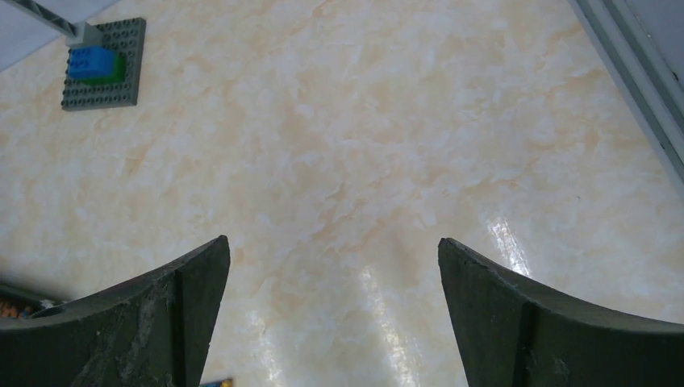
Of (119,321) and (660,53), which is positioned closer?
(119,321)

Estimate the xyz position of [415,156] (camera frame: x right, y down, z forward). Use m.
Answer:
(0.078, -0.042, 0.370)

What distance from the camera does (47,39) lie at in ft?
1.805

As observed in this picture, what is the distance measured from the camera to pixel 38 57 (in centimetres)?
54.9

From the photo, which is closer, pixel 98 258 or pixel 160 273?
pixel 160 273

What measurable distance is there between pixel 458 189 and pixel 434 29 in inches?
7.11

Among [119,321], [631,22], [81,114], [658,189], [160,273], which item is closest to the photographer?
[119,321]

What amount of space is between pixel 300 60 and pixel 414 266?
0.275m

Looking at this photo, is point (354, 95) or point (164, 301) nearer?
point (164, 301)

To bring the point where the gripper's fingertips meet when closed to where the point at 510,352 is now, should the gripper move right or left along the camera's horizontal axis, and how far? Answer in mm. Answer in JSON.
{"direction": "right", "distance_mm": 46}

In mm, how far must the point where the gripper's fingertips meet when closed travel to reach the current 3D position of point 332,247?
234

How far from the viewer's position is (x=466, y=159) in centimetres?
35.6

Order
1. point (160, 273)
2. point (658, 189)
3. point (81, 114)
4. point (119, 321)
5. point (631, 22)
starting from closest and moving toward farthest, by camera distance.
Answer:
point (119, 321) → point (160, 273) → point (658, 189) → point (631, 22) → point (81, 114)

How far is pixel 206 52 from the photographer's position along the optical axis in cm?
46.1

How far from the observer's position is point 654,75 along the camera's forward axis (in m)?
0.321

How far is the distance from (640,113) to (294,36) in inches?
14.70

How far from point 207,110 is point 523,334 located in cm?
44.9

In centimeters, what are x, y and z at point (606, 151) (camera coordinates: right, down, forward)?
(24.8, -4.2, 32.3)

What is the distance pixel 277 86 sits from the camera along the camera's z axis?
0.425m

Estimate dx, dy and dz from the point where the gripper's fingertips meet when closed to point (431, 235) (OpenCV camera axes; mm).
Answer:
(95, 20, 206)

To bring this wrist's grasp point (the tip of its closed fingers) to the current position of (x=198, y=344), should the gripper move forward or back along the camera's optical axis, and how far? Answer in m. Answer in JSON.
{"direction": "back", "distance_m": 0.034}

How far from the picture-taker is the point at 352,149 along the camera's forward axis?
1.277ft

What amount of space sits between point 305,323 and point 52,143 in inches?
18.49

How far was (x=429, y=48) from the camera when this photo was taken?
381mm

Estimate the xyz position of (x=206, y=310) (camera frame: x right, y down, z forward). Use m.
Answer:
(-0.047, 0.040, 0.121)

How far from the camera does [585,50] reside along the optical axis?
34.0cm

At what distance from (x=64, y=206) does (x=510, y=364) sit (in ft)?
1.962
